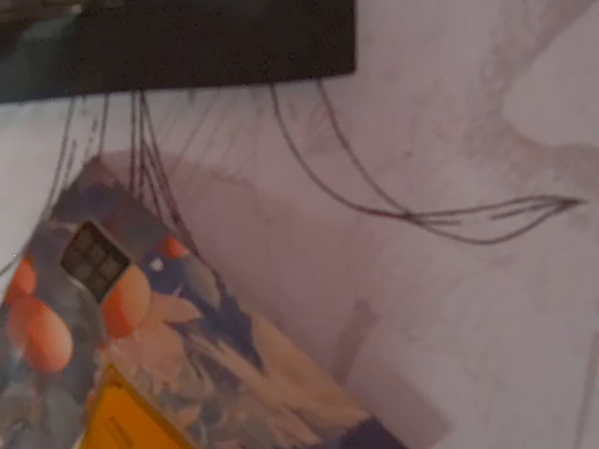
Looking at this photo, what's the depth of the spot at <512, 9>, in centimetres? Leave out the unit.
9.2
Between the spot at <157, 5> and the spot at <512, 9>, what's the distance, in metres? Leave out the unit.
0.046
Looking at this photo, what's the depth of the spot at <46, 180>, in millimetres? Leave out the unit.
91
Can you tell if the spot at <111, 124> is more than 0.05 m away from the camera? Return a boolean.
True
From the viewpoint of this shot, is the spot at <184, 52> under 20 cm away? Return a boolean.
True
